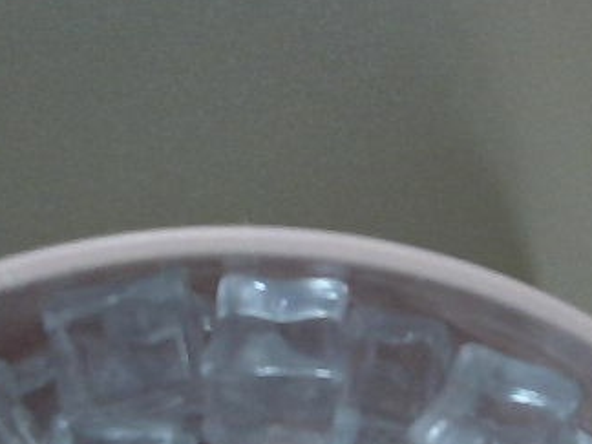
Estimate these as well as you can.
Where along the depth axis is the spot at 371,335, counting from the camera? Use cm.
Maybe 14.5 centimeters.
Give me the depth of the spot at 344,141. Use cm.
Roughly 20.6 centimeters.
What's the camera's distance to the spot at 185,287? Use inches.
5.3 inches from the camera.
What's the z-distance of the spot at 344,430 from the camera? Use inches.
It's roughly 5.8 inches from the lens.
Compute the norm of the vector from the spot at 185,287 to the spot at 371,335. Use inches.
About 1.3 inches, straight-line.
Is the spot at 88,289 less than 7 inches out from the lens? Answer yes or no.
Yes.
